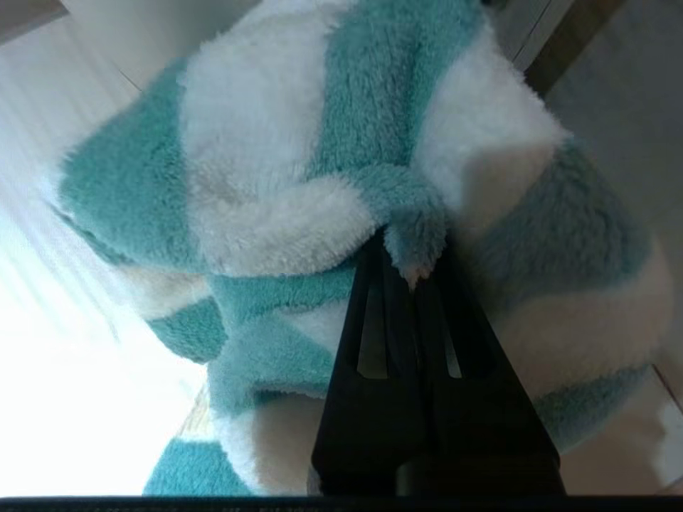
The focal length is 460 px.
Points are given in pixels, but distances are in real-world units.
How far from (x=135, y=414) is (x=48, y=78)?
0.18 m

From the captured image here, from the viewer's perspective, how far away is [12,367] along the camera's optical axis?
22.6 cm

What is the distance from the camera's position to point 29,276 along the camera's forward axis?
0.23m

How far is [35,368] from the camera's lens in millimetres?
226

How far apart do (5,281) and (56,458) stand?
8.9 cm

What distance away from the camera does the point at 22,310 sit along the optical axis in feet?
0.76

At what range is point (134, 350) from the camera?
225mm

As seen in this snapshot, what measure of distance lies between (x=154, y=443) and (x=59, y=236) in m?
0.11

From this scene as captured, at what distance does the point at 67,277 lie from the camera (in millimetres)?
232

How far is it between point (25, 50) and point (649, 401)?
369 mm

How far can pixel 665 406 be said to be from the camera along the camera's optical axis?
0.713 ft

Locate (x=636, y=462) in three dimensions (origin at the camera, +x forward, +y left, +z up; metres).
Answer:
(0.214, -0.145, -0.102)

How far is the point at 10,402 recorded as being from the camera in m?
0.22

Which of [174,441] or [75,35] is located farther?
[75,35]

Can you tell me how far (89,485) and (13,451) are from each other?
0.128ft

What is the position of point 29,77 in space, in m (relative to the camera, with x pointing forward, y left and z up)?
(0.248, 0.162, 0.093)

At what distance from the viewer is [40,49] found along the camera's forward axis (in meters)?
0.25

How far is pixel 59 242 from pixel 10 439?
0.310 feet

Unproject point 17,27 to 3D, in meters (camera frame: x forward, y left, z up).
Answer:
(0.252, 0.171, 0.121)

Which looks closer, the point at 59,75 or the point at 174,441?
the point at 174,441
